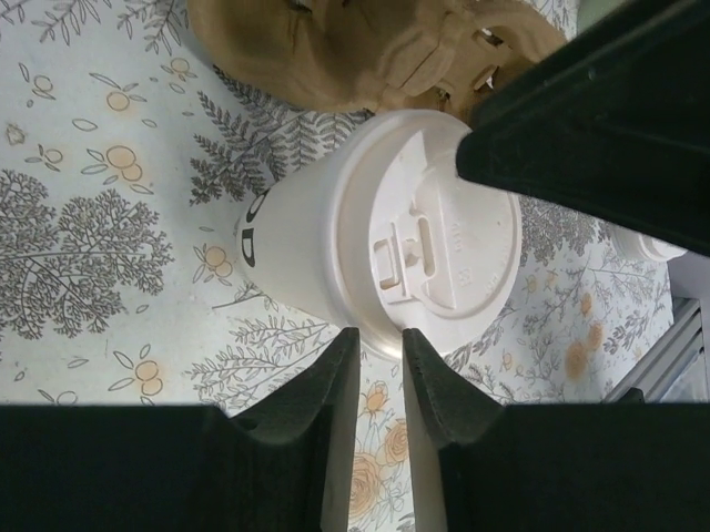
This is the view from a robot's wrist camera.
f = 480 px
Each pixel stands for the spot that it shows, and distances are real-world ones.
the spot at pixel (669, 184) to the spot at pixel (680, 306) straight line ... 61.2 cm
the spot at pixel (39, 93) depth value ... 19.9 cm
estimated depth of the spot at pixel (669, 184) ... 12.3 cm
the spot at pixel (102, 364) distance from viewpoint ... 21.3 cm
estimated depth of the spot at pixel (47, 366) ... 20.2 cm
depth to the spot at pixel (322, 390) ... 9.2 cm
which nearer the spot at pixel (563, 248) vs the spot at pixel (680, 306) ... the spot at pixel (563, 248)
